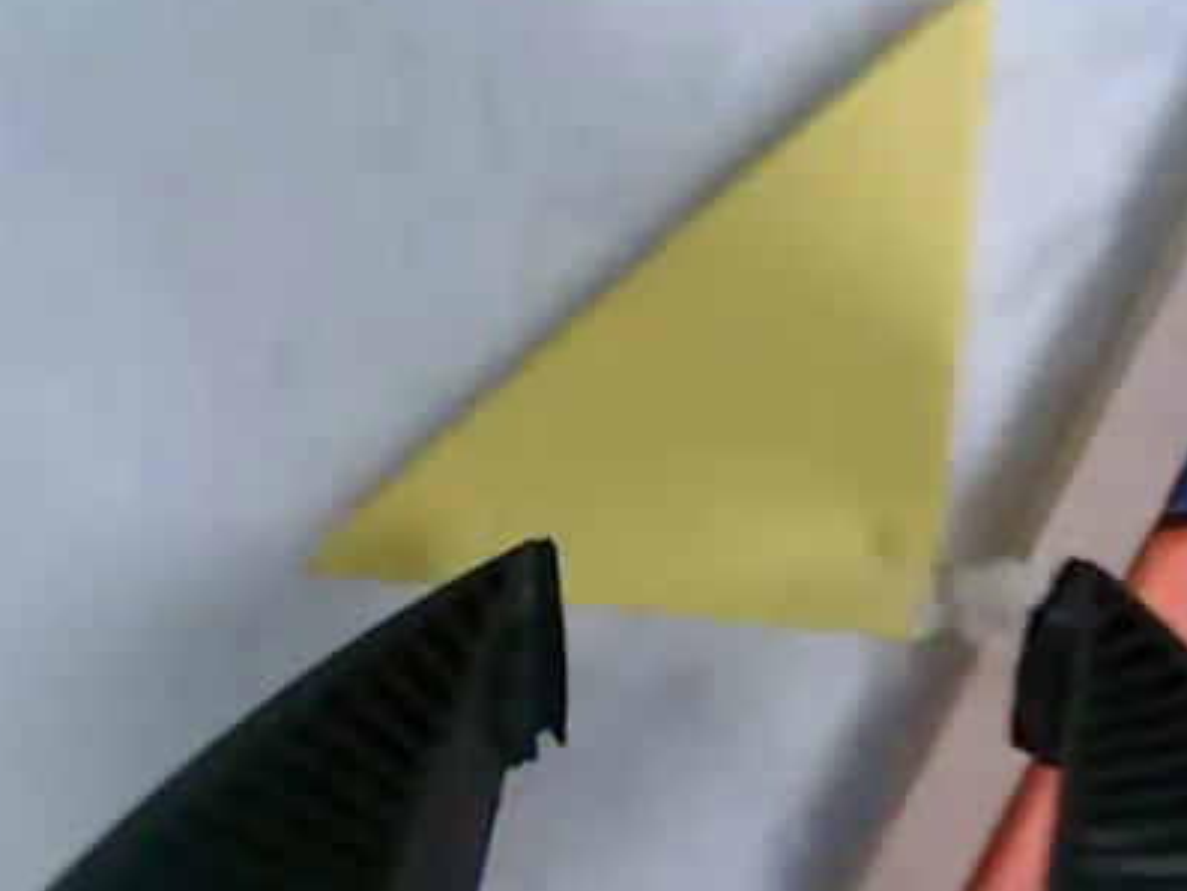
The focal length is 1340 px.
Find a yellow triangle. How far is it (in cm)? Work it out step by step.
Location: (728, 438)
Edge pixels: (644, 264), (927, 593)
Size in pixels = sqrt((927 - 644)**2 + (593 - 264)**2) = 434 px
Real size ~ 4.7 cm
Distance = focal length * real size / size in pixels = 1340 * 4.7 / 434 = 14.5 cm
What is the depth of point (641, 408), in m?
0.15
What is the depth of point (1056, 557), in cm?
14.2
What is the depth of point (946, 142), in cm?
13.6
